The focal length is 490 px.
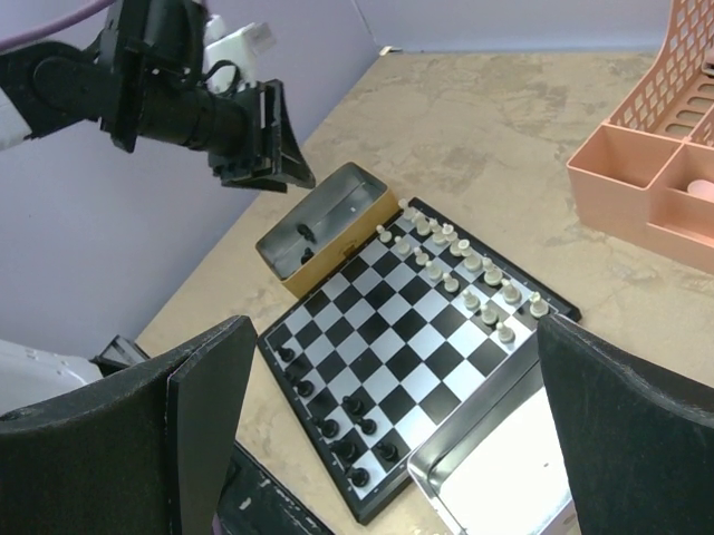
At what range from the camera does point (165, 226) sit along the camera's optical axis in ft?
2.690

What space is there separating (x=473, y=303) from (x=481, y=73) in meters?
0.451

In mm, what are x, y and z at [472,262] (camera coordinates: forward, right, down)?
(526, 128, -5)

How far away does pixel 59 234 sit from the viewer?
72.4 cm

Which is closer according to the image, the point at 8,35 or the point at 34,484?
the point at 34,484

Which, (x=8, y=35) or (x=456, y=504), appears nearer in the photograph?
(x=456, y=504)

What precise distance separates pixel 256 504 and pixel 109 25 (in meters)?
0.457

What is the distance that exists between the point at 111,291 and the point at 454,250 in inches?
21.81

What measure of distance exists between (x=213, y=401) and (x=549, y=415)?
1.215ft

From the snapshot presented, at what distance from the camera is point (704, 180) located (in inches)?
16.19

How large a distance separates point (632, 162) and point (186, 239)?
0.685 meters

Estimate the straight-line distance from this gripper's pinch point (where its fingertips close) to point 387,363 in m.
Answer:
0.373

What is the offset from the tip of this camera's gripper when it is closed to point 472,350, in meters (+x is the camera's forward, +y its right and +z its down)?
(0.322, 0.103, 0.065)

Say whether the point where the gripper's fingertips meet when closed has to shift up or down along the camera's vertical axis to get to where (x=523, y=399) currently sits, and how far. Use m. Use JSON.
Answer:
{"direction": "down", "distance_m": 0.104}

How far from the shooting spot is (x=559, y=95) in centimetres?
65.1

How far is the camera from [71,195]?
72.1cm

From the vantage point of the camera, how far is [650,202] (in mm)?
408

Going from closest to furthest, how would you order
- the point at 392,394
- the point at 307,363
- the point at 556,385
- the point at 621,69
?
the point at 556,385, the point at 392,394, the point at 307,363, the point at 621,69

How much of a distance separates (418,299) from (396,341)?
0.180ft

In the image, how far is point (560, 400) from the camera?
12.5 cm

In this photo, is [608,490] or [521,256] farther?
[521,256]

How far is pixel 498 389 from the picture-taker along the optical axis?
0.437 m

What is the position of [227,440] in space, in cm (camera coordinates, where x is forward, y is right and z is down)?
(12.9, -3.4, 4.5)

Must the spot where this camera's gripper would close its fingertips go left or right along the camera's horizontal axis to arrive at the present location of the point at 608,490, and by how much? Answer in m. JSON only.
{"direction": "right", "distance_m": 0.040}

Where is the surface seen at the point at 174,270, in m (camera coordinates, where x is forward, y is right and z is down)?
(0.850, -0.307, 0.005)

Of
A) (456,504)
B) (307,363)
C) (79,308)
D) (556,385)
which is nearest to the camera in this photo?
(556,385)

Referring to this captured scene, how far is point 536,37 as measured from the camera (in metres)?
0.746
